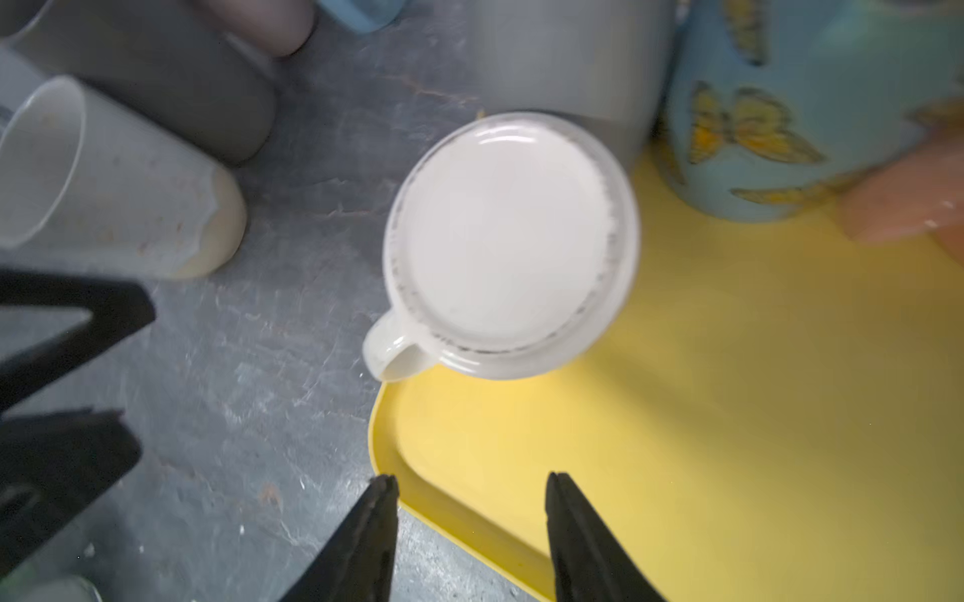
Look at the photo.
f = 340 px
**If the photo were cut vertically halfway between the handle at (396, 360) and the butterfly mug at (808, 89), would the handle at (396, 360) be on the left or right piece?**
left

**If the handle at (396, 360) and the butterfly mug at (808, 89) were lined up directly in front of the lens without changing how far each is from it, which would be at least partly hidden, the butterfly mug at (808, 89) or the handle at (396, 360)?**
the handle

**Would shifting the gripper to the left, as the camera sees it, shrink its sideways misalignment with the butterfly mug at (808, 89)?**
no

